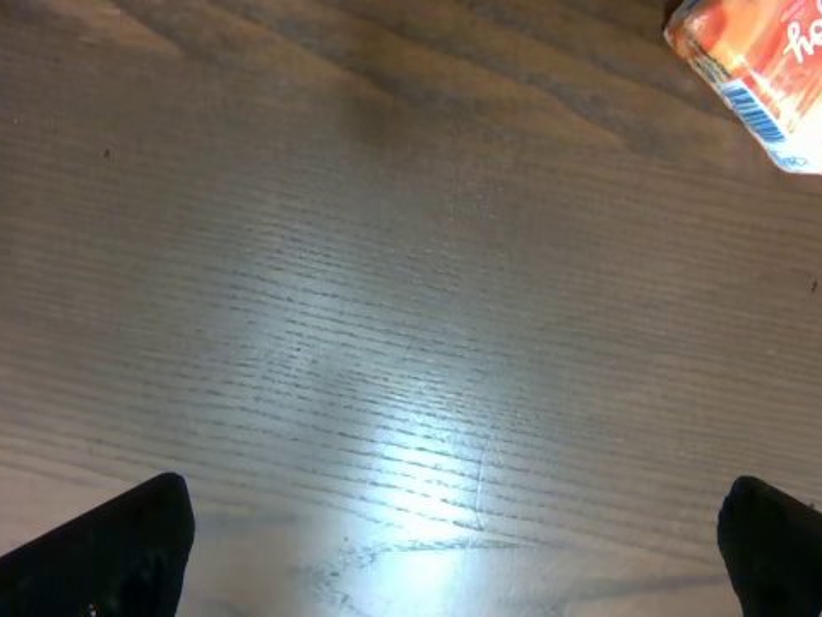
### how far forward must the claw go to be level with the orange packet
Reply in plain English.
0.122 metres more.

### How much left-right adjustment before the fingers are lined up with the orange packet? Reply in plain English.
0.116 metres to the right, approximately.

